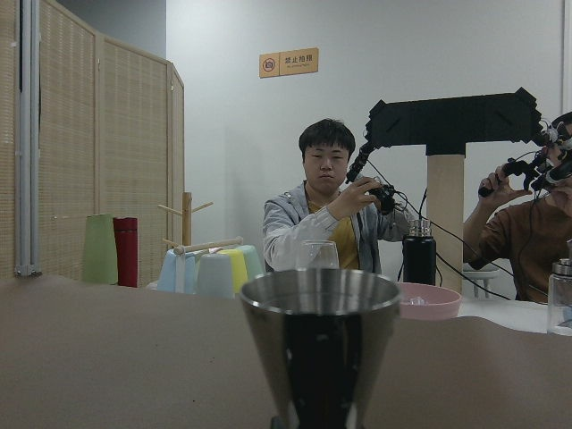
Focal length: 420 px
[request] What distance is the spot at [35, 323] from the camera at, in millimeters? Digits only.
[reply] 537
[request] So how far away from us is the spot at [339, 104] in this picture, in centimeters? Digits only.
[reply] 255.0
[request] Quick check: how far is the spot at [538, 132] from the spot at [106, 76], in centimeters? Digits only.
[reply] 156.4
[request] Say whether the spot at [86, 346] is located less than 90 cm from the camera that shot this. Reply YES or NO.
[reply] YES
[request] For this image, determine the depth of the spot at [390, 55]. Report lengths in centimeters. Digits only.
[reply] 243.9
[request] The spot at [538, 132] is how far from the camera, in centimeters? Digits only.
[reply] 104.8
